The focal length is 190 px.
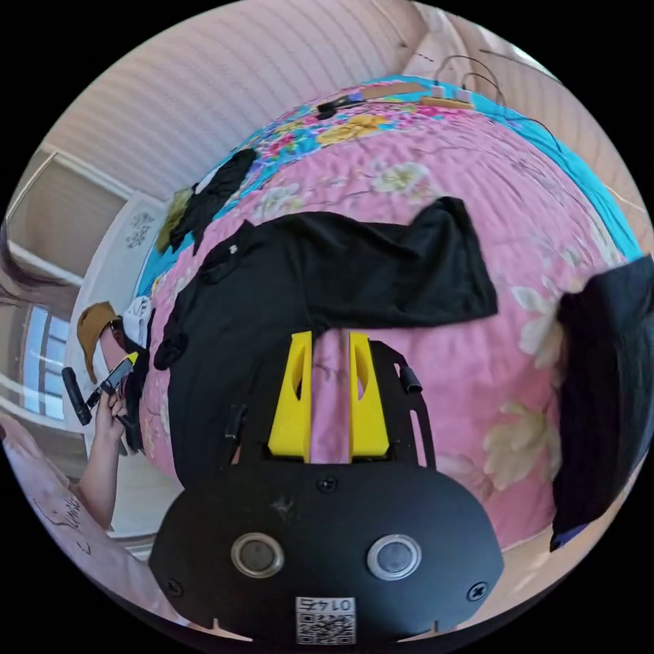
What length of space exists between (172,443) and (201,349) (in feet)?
0.83

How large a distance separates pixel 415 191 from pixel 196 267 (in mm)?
495

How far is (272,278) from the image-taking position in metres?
0.26

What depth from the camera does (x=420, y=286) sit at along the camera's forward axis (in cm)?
17.3

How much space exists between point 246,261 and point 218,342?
0.485ft

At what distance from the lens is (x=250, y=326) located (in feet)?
0.86

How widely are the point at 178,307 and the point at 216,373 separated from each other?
0.25 m

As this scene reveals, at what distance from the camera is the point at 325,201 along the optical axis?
0.25m

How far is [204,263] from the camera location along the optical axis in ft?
1.13

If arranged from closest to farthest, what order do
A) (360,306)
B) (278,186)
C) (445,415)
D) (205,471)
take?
(445,415) < (360,306) < (205,471) < (278,186)

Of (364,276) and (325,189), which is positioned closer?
(364,276)

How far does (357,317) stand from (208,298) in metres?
0.32

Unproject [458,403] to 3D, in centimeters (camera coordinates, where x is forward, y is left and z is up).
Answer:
(13.6, -11.0, -6.0)

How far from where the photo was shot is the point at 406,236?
189mm

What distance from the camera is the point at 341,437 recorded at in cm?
16.9

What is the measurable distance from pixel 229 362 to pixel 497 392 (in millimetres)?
337

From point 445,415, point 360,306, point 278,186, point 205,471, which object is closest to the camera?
point 445,415

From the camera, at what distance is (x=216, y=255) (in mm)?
336

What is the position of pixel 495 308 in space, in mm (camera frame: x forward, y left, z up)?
(138, -156, 23)

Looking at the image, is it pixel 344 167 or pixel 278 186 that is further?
pixel 278 186

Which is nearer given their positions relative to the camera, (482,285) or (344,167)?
(482,285)

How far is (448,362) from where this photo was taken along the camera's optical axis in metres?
0.15

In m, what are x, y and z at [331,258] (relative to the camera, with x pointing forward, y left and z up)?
(0.224, -0.002, 0.092)
